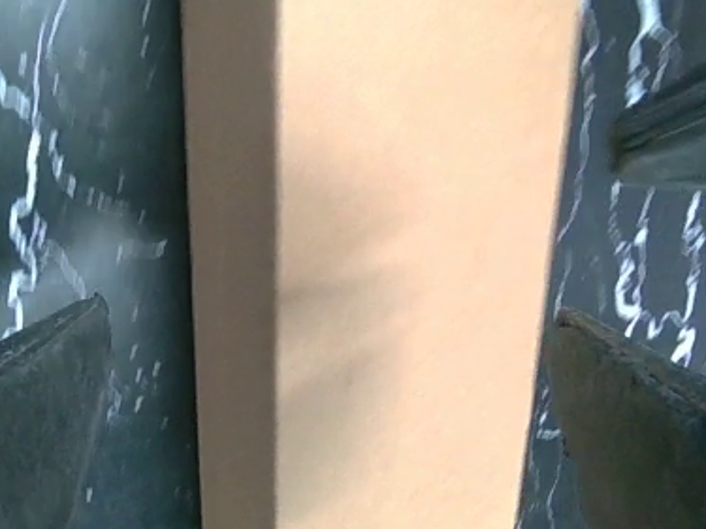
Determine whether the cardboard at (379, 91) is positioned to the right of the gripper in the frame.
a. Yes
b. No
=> a
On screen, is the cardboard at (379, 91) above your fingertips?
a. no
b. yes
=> b
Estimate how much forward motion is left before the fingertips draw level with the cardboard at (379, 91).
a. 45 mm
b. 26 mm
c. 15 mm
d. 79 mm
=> a
